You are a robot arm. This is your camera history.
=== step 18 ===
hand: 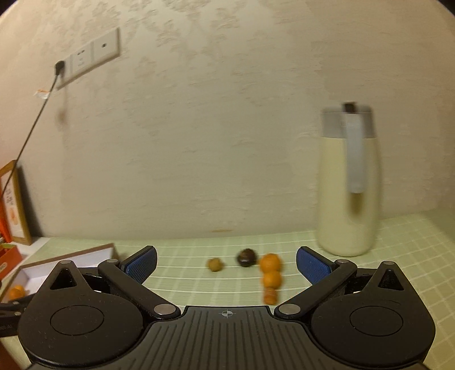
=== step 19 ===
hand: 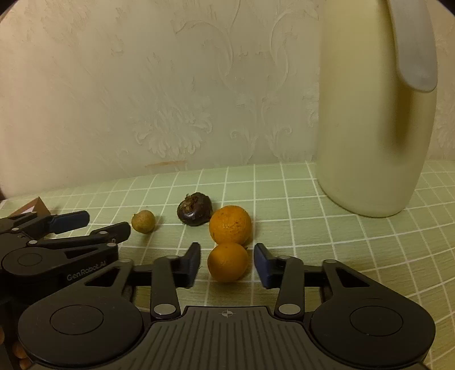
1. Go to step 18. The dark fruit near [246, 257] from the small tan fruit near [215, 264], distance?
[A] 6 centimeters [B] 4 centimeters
[A]
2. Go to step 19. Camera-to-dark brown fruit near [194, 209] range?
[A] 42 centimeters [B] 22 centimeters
[B]
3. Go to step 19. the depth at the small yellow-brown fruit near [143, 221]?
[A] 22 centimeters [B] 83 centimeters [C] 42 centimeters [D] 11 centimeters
[A]
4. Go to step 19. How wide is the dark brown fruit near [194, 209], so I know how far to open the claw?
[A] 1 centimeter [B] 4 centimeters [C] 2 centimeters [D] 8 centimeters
[B]
